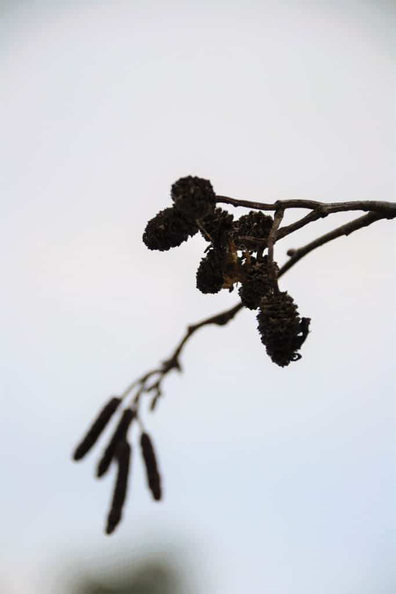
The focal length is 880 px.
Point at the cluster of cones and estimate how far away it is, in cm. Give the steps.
Pixel: (232, 261)
Endpoints: (171, 187), (300, 357)
Size in pixels = √((300 − 171)² + (357 − 187)²) = 213 px
True size ≈ 5.8 cm
Depth = focal length × true size / size in pixels = 880 × 5.8 / 213 = 24.0 cm
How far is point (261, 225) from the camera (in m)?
0.25
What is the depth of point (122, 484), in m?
0.20
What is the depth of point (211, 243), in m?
0.25
